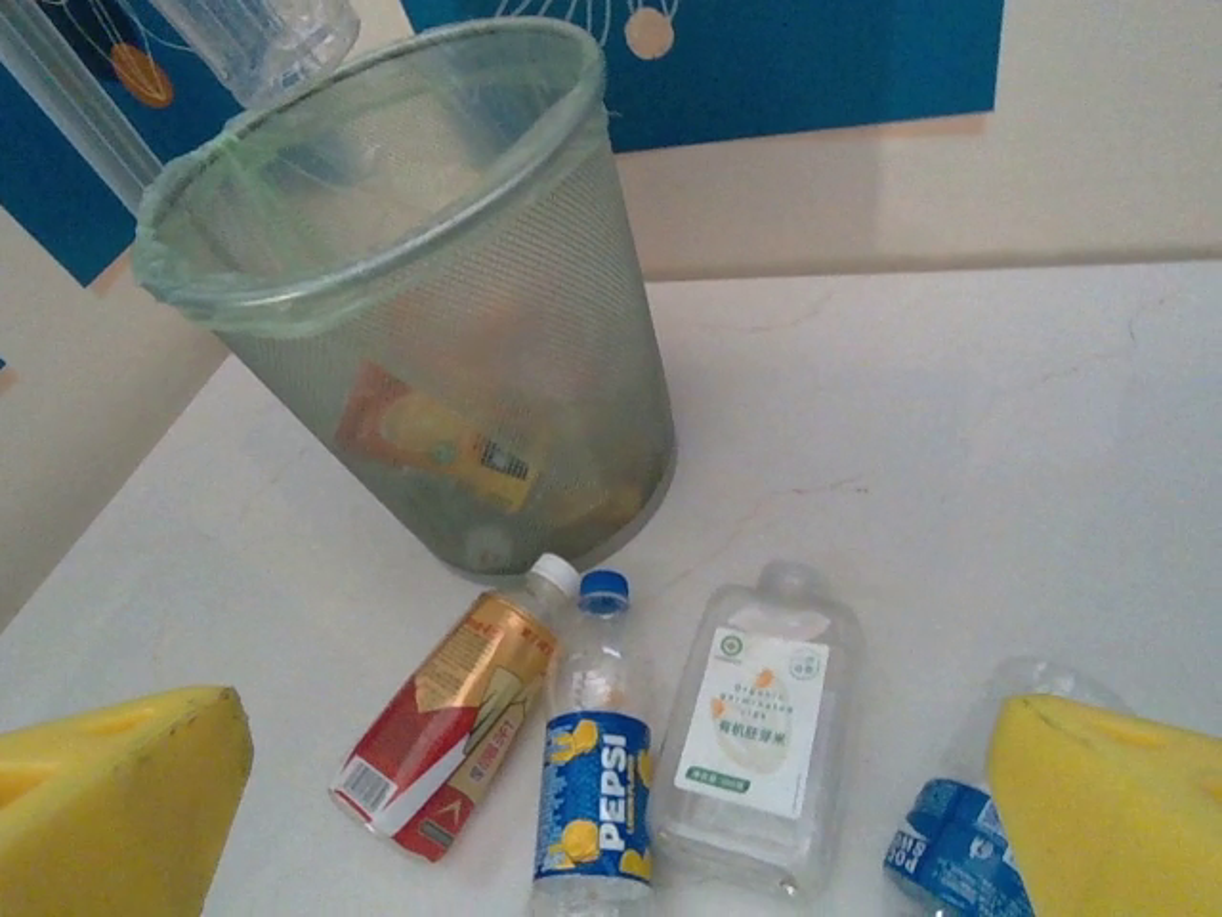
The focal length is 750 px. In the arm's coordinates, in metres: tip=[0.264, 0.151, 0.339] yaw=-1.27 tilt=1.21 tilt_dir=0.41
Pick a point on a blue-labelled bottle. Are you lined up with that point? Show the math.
Blue-labelled bottle: at (955, 851)
Spot straight below the gripper: below the picture
Gap right in the picture ≈ 0.068 m
Gap up in the picture ≈ 0.046 m
Picture right, in the arm's axes = (cos(yaw), sin(yaw)) = (cos(-1.27), sin(-1.27)) = (0.296, -0.955)
Picture up, in the arm's axes = (-sin(yaw), cos(yaw)) = (0.955, 0.296)
Move = gap right × picture right + gap up × picture up = 0.068 × (0.296, -0.955) + 0.046 × (0.955, 0.296) = (0.064, -0.051) m
Goal = tip + move = (0.264, 0.151) + (0.064, -0.051) = (0.328, 0.100) m
Distance to move = √(0.064² + (-0.051)²) = 0.082 m
Lined up (within 0.02 m)? 0.082 ≥ 0.02, so no
